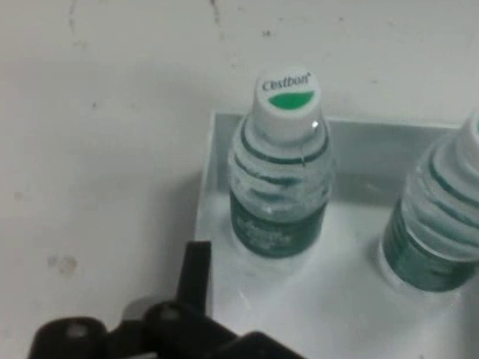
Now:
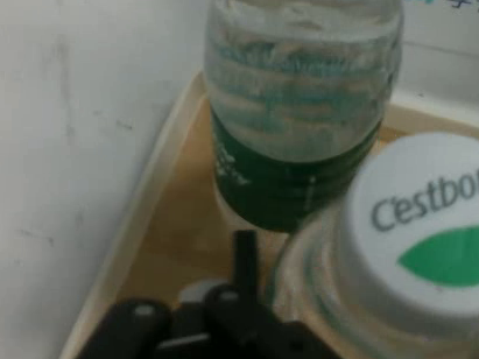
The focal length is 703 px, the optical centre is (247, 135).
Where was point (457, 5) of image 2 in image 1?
out of view
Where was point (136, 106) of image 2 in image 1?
out of view
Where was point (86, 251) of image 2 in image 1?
out of view
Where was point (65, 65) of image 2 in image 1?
out of view
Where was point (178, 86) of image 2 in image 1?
out of view
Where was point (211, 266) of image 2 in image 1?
out of view
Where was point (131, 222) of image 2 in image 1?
out of view
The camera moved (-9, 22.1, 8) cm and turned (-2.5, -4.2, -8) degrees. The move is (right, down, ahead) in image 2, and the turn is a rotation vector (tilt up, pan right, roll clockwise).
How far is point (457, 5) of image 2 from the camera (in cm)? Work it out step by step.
Match in image 1: out of view, so can't triangulate
Estimated depth: about 32.4 cm
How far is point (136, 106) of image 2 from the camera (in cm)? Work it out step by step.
Match in image 1: out of view, so can't triangulate
Estimated depth: about 34.5 cm
